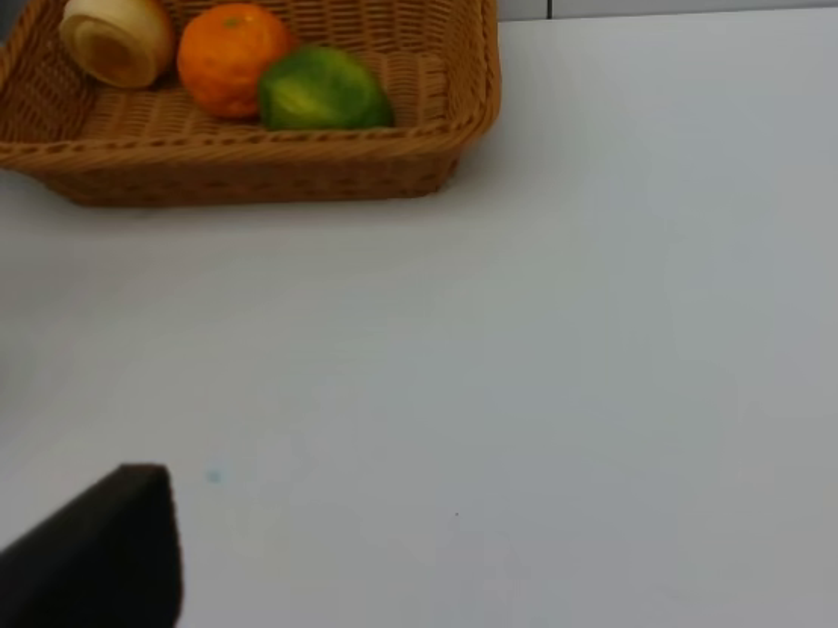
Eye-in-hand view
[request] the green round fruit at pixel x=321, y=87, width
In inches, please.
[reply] 2.7 inches
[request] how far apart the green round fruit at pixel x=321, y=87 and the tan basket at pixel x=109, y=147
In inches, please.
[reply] 4.6 inches
